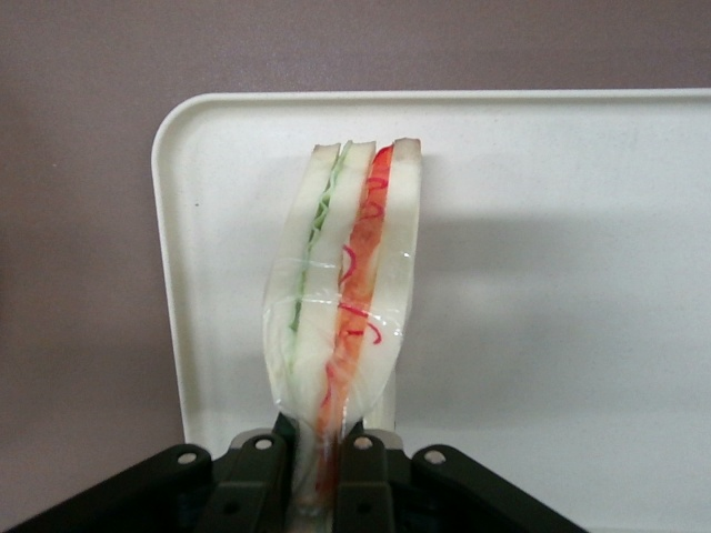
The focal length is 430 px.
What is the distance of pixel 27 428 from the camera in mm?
265

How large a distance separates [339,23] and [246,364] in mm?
183

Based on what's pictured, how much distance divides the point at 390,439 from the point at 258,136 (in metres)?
0.156

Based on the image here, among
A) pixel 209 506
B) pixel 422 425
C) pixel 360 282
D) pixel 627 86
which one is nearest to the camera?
pixel 209 506

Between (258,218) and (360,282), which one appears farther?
(258,218)

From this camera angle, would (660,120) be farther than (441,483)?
Yes

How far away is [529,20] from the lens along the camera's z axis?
0.196 m

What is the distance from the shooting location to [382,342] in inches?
5.41

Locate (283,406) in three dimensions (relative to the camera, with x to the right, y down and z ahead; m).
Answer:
(-0.023, 0.041, 0.131)

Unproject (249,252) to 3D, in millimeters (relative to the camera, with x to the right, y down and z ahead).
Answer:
(-58, -10, 228)

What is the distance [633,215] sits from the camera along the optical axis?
21.5cm

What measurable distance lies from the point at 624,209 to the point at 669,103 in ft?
0.167

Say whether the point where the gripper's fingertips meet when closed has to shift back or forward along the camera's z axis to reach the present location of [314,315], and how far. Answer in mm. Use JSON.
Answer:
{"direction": "back", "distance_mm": 22}

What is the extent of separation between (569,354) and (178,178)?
0.745 ft

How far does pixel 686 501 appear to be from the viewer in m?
0.255

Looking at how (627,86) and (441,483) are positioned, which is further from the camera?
(627,86)

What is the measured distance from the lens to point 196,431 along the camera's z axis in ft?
0.825

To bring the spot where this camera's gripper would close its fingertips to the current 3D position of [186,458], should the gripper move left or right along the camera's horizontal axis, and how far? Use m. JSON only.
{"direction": "left", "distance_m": 0.031}

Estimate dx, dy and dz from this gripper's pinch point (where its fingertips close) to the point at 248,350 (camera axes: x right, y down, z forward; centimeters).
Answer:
(-5.0, -0.9, 7.8)

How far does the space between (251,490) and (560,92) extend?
0.665 feet

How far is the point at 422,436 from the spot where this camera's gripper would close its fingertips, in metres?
0.108

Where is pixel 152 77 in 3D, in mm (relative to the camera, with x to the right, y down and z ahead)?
(-101, -96, 211)

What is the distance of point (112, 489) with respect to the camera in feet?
0.323

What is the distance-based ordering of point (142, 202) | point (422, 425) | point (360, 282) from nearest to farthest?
point (360, 282), point (142, 202), point (422, 425)

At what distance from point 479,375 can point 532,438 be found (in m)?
0.052

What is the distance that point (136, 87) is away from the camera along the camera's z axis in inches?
8.35

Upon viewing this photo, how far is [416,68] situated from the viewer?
20.4 cm
